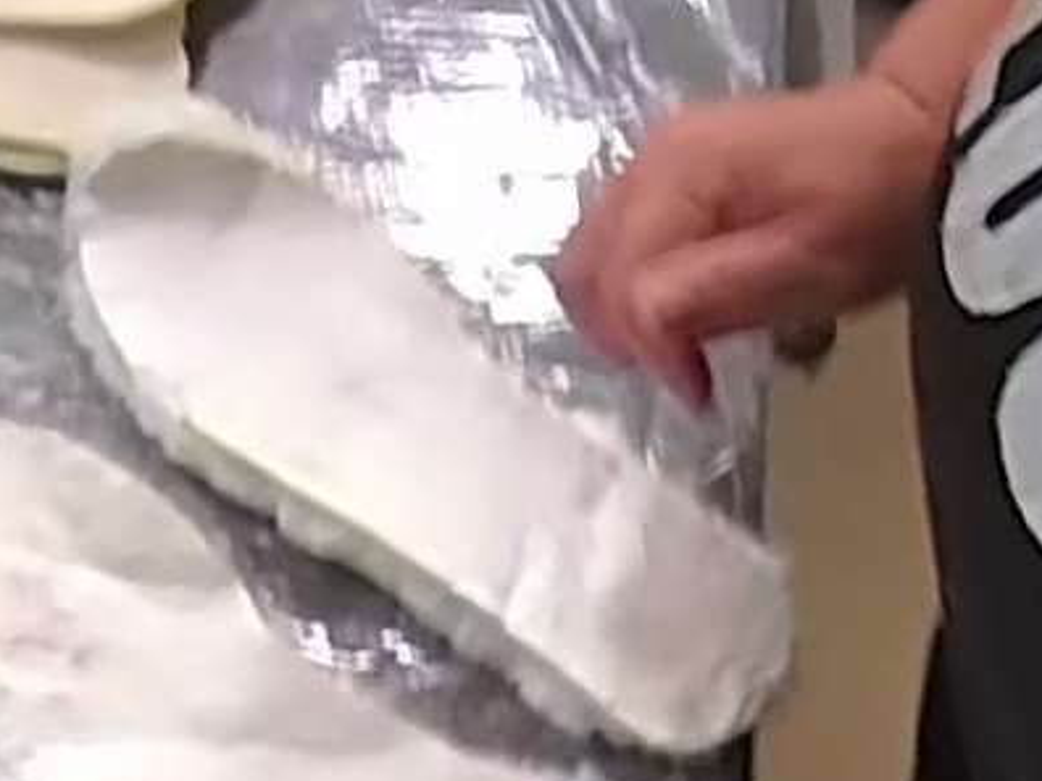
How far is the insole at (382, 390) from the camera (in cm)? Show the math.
Opposite edges: (72, 162), (747, 731)
Real span ~ 27.8 cm
Span in pixels = sqrt((747 - 72)**2 + (731 - 162)**2) = 883 px
Focal length ~ 1880 px
Depth = focal length * real span / span in pixels = 1880 * 27.8 / 883 = 59.2 cm
